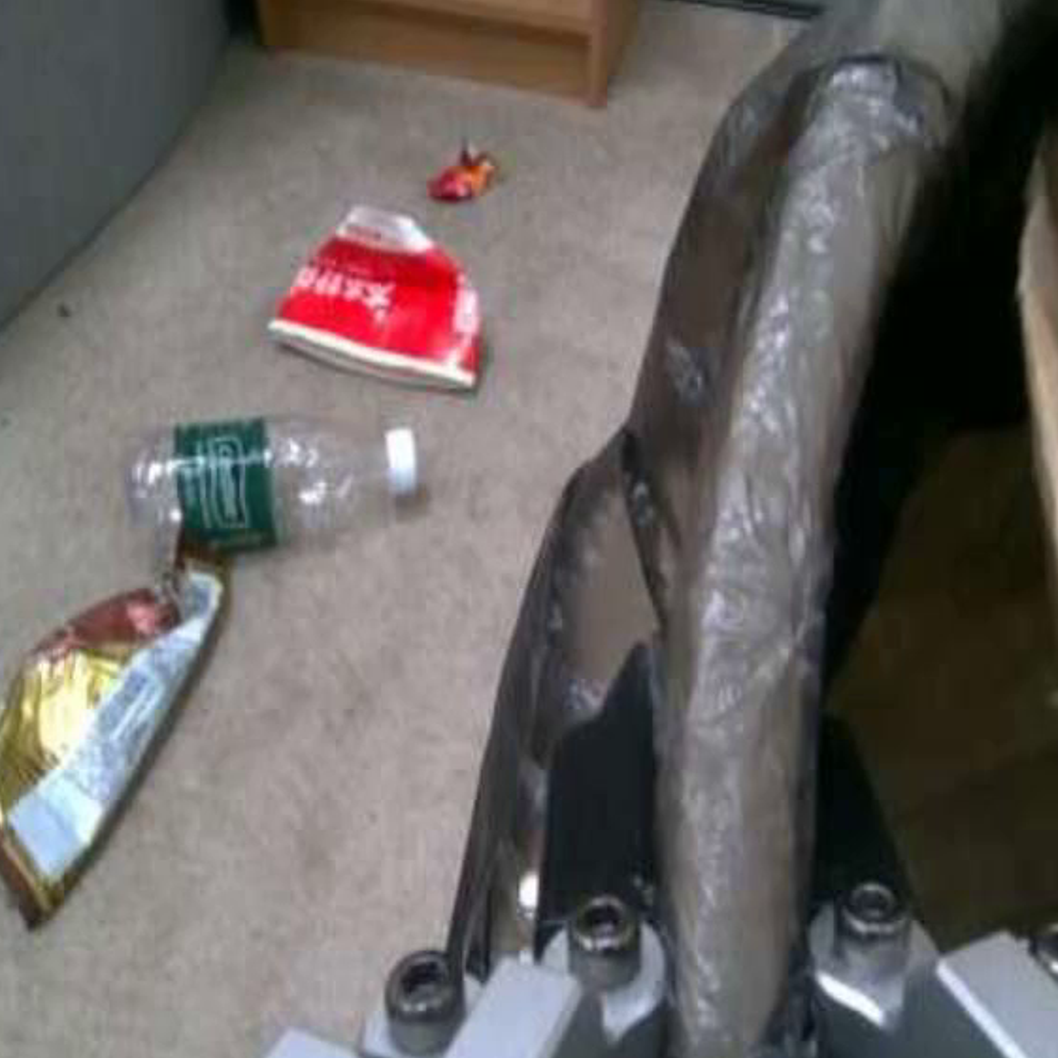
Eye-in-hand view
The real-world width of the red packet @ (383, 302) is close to 6 inches.
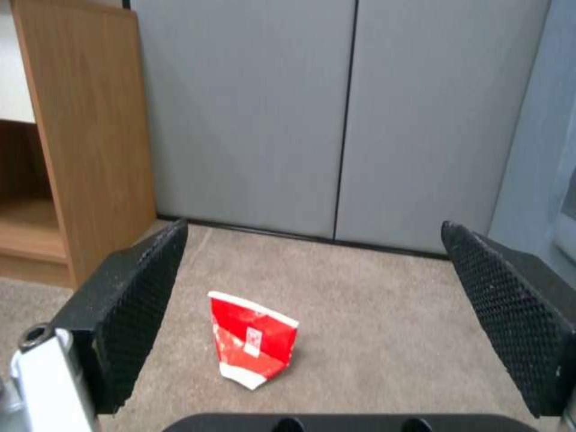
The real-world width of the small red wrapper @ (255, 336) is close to 6 inches.
